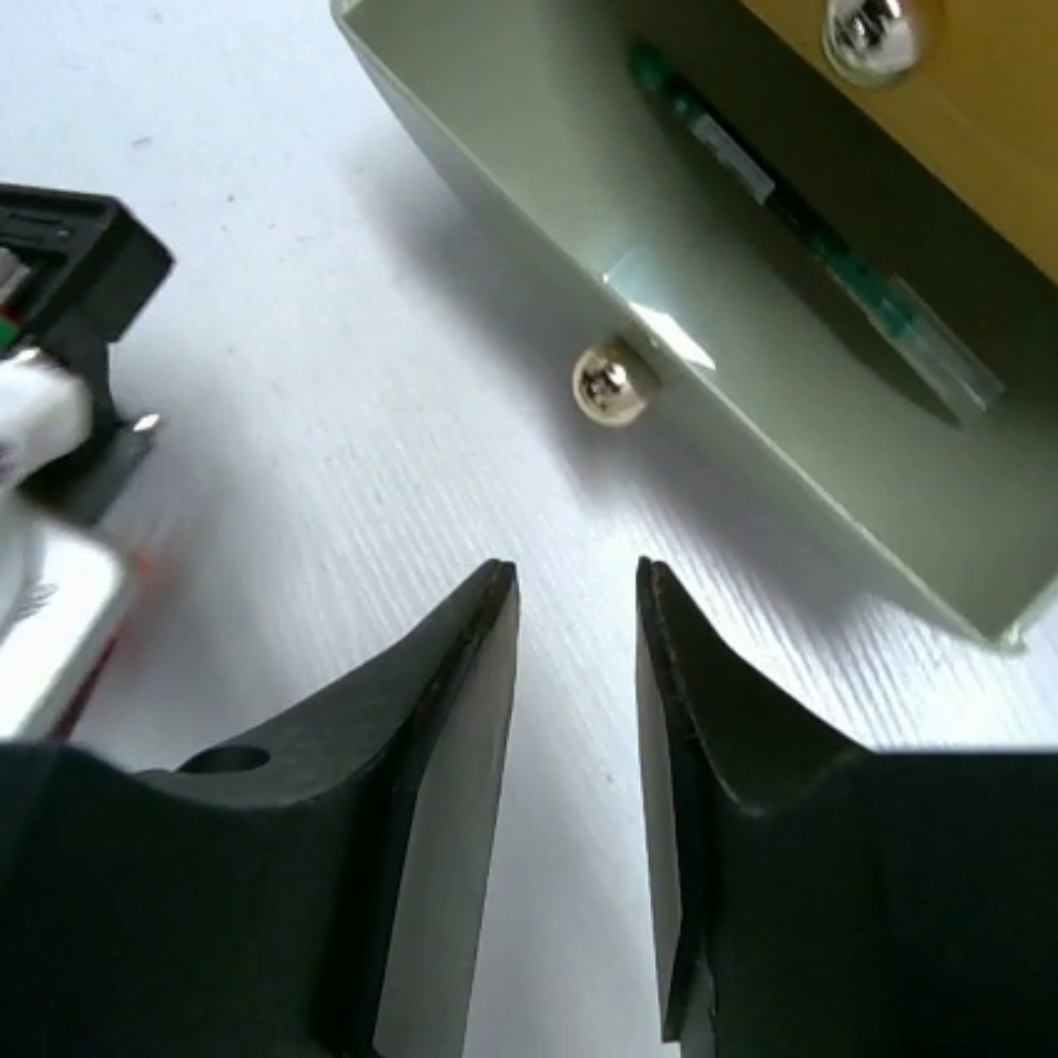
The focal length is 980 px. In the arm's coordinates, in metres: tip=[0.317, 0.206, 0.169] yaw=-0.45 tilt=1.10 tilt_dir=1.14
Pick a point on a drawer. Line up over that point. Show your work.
Drawer: at (497, 33)
Going straight down, the gripper lands at: (609, 634)
Error right in the image ≈ -0.030 m
Error up in the image ≈ 0.157 m
Image right, in the arm's axes = (cos(yaw), sin(yaw)) = (cos(-0.45), sin(-0.45)) = (0.900, -0.435)
Image up, in the arm's axes = (-sin(yaw), cos(yaw)) = (0.435, 0.900)
Move = error right * image right + error up * image up = -0.030 * (0.900, -0.435) + 0.157 * (0.435, 0.900) = (0.041, 0.154) m
Goal = tip + move = (0.317, 0.206) + (0.041, 0.154) = (0.358, 0.360) m
Length of the move = sqrt(0.041^2 + 0.154^2) = 0.159 m
Lined up already (within 0.02 m)? 0.159 >= 0.02, so no
